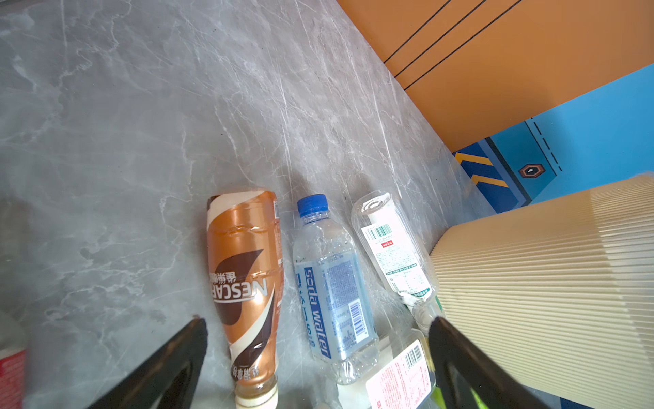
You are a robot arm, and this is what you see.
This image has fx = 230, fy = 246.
Cropping slivers off the image's upper edge, which object is lost sooner, the blue cap at (312,203) or the blue-labelled bottle at (337,313)? Return JSON.
Answer:
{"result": "the blue cap"}
Would a line sliding down from the top of the photo reach the blue-labelled bottle at (337,313) before the blue cap at (312,203)? Return JSON.
Answer:
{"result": "no"}
